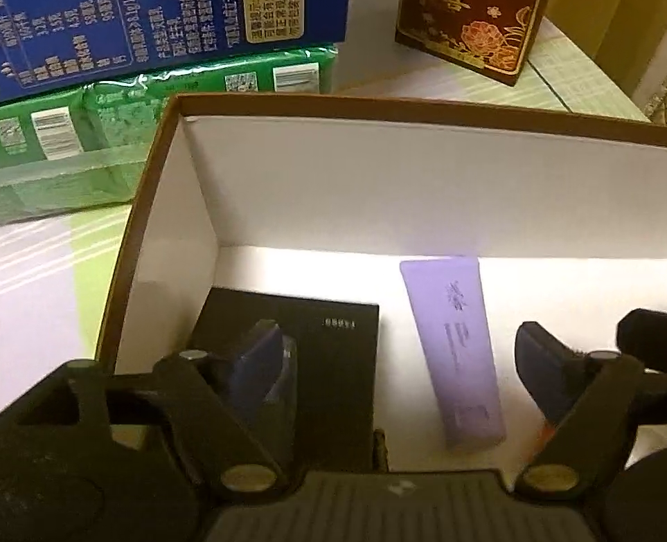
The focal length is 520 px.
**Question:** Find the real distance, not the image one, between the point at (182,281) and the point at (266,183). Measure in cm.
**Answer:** About 6.0 cm.

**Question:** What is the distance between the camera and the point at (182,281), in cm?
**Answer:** It's 22.0 cm away.

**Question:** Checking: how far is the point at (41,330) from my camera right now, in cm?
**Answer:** About 26.4 cm from the camera.

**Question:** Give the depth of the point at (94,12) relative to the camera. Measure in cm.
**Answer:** It's 18.9 cm away.

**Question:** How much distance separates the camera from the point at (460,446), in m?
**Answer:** The camera is 0.240 m from the point at (460,446).

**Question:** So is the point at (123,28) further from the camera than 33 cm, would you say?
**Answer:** no

